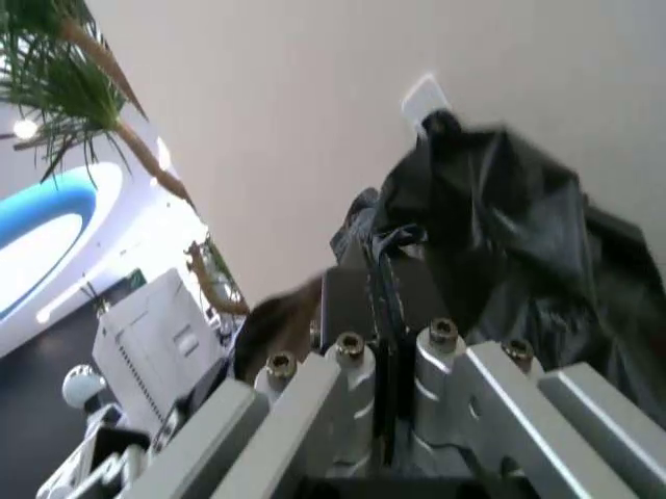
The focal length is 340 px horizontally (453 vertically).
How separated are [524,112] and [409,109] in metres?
0.124

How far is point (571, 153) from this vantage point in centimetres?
32.9

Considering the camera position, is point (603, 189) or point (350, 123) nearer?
point (603, 189)

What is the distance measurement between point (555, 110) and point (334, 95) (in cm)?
26.4

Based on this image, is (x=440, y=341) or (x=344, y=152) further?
(x=344, y=152)

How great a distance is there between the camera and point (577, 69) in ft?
1.000

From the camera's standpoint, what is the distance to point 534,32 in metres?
0.314

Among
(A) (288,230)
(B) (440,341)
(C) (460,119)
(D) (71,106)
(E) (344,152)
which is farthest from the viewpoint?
(D) (71,106)

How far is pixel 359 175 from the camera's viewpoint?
0.490 metres

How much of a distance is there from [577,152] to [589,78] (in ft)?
0.169

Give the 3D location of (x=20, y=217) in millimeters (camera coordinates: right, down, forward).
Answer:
(-3473, -292, 3736)

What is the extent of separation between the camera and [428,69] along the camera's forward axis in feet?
1.253

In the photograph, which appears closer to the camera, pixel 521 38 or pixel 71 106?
pixel 521 38

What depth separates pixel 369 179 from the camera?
48.2 centimetres

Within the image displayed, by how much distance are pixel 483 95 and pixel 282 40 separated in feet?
0.941

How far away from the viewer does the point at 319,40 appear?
1.484 ft

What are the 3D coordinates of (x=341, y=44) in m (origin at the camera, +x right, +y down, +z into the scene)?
(0.015, -0.203, 0.436)

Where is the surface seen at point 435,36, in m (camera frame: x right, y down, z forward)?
(0.115, -0.177, 0.366)

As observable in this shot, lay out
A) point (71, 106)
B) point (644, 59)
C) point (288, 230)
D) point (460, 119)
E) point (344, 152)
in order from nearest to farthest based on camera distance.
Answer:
point (644, 59) < point (460, 119) < point (344, 152) < point (288, 230) < point (71, 106)

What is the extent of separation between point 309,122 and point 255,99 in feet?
0.372

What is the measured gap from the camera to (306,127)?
51.7 centimetres

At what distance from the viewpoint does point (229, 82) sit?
584mm

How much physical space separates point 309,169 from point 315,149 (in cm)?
3.2
